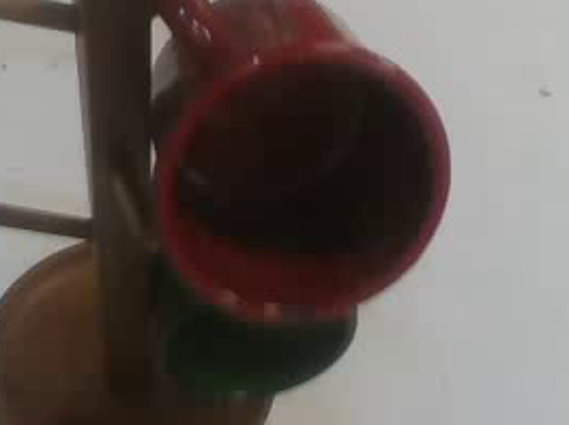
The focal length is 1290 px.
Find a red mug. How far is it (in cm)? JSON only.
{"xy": [303, 155], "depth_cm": 50.4}
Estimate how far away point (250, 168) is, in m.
0.504
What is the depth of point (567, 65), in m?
0.763
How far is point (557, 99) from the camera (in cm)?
74.9
